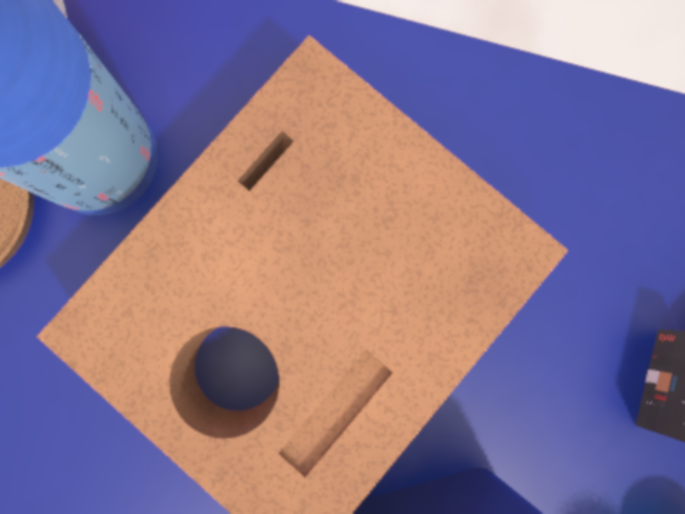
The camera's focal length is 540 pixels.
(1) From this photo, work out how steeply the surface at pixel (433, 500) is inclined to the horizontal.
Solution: About 90°.
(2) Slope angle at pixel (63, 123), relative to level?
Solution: About 90°.
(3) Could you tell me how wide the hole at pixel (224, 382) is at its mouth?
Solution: About 0.046 metres.
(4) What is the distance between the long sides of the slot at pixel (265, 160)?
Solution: About 0.007 metres.
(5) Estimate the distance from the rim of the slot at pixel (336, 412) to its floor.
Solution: About 0.006 metres.
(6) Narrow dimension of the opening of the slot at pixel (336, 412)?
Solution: About 0.015 metres.
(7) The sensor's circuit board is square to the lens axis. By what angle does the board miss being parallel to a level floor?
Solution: About 8°.
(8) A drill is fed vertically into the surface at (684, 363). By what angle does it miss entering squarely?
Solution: About 90°.
